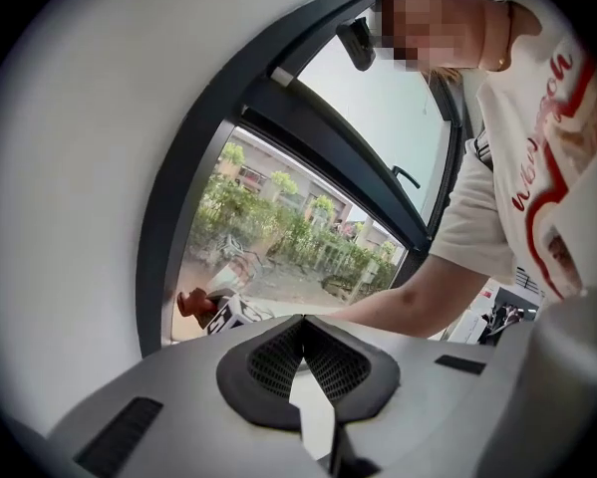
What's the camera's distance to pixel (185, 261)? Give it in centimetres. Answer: 29.8
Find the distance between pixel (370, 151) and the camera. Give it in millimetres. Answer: 289
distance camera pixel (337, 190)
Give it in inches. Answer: 16.1
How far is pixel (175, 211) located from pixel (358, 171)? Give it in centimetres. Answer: 34.6
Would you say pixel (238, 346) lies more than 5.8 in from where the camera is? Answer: no
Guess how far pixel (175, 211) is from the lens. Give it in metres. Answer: 0.151
